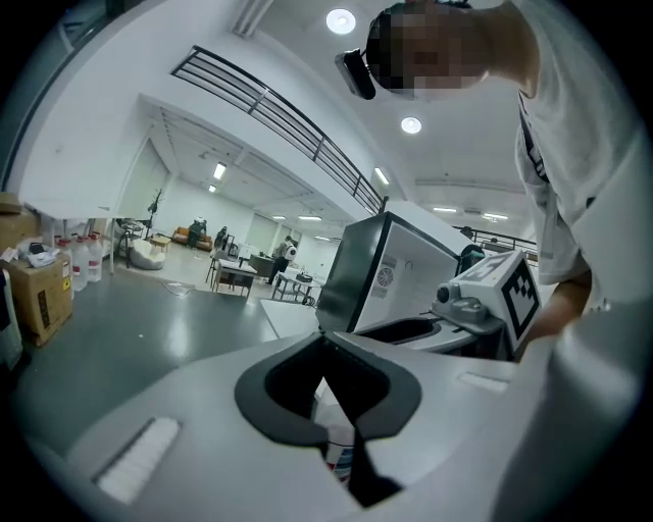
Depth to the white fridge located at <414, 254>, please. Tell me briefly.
Roughly 0.60m from the viewpoint.
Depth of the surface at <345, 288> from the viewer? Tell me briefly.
Roughly 0.51m from the viewpoint.
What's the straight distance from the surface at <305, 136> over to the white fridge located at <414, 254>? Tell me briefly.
Somewhere around 3.29m.
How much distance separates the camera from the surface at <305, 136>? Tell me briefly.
2.67m, roughly.
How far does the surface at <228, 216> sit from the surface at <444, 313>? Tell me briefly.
approx 7.13m
